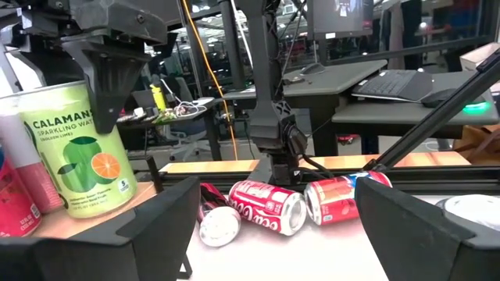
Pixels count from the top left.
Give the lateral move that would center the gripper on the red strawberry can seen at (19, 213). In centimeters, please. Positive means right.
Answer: -21.1
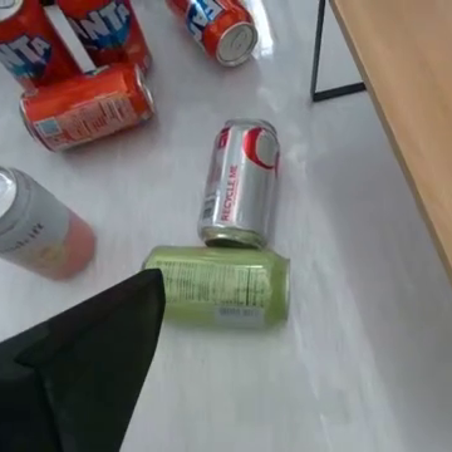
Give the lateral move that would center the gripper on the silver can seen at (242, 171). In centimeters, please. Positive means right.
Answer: -3.8
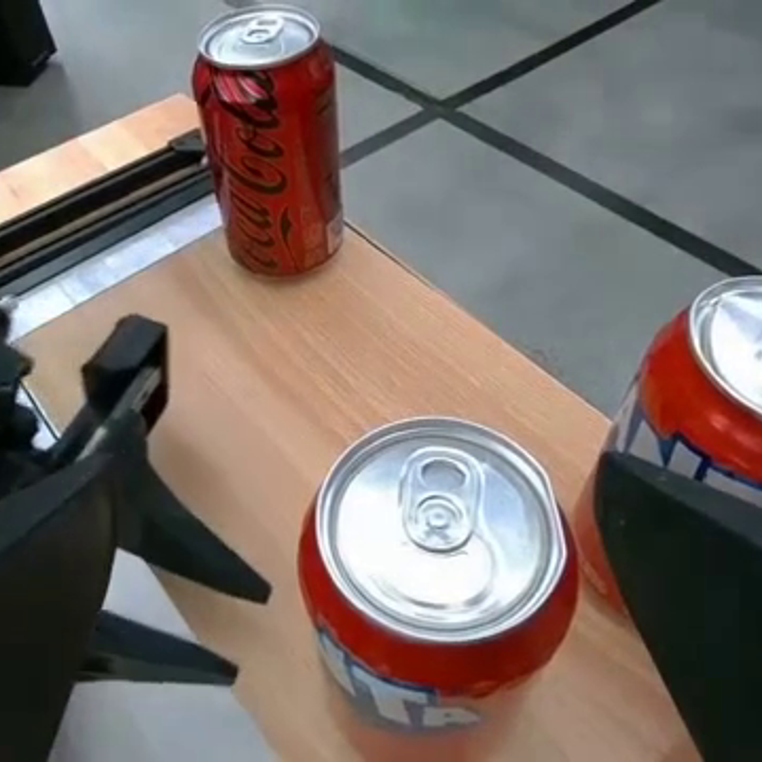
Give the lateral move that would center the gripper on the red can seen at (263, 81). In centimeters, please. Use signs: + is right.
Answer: -2.5
